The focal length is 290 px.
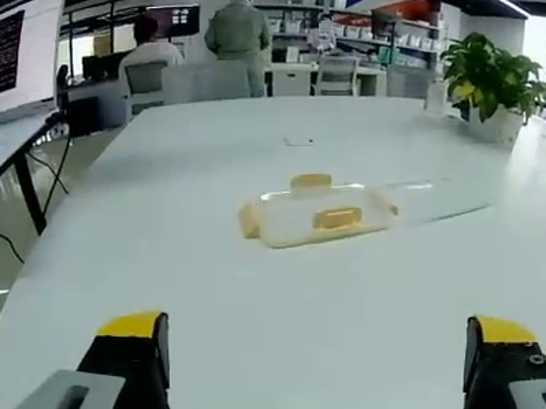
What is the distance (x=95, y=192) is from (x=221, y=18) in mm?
2399

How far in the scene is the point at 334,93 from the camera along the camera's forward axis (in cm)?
312.5

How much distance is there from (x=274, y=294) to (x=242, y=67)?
1.43m

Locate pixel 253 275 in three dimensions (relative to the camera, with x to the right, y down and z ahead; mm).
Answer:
(-21, 73, 292)

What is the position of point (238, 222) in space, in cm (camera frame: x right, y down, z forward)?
(-4.5, 2.3, 37.6)

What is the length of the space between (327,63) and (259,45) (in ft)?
3.14

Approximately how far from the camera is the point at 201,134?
0.72 metres

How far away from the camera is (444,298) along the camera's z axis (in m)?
0.24

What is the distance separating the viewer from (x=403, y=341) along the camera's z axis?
20.7cm

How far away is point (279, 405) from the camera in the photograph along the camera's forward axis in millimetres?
170

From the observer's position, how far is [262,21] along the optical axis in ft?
7.46

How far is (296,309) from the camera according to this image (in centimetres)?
25.0

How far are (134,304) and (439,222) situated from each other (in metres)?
0.39

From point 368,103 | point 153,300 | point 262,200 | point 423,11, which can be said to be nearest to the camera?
point 153,300

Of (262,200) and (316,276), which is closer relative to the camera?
(316,276)

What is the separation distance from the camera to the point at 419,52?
17.333 feet

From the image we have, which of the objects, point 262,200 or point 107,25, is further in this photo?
point 107,25

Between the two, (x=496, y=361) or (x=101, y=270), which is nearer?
(x=496, y=361)

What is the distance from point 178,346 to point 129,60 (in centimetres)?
239.5

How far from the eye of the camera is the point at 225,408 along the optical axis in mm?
169

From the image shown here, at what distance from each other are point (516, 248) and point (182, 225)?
45.2 cm

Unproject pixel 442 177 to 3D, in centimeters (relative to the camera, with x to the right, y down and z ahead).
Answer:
(31.9, -4.9, 47.9)

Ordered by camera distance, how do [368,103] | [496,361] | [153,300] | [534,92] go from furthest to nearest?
[368,103]
[534,92]
[153,300]
[496,361]
